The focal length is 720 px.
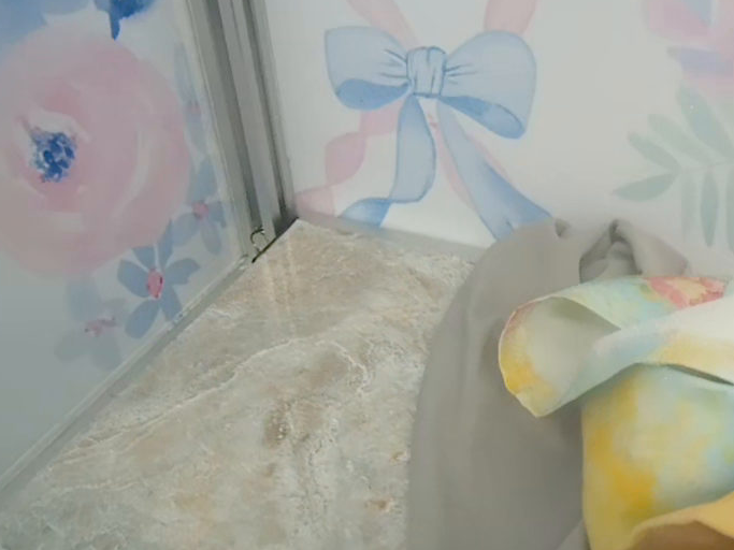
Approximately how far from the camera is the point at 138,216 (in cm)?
49.4

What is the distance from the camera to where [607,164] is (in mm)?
451

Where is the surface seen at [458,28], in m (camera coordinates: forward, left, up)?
(0.461, -0.061, 0.139)

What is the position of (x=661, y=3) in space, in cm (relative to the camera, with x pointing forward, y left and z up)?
(39.4, -16.6, 14.3)

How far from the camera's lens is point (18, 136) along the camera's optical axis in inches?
16.45

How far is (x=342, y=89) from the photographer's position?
51.9 centimetres

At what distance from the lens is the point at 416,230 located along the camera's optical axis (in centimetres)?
54.5

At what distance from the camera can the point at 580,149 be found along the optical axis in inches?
17.97

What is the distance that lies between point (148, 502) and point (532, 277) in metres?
0.22

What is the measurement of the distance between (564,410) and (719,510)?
6.48 inches

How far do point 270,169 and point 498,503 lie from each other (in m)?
0.31

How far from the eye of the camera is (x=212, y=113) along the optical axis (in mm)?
527

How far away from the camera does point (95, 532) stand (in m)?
0.34

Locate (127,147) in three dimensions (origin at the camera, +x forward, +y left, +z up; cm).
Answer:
(48.0, 12.8, 6.5)

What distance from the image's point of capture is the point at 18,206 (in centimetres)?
42.3

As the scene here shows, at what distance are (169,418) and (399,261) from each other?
0.17 metres
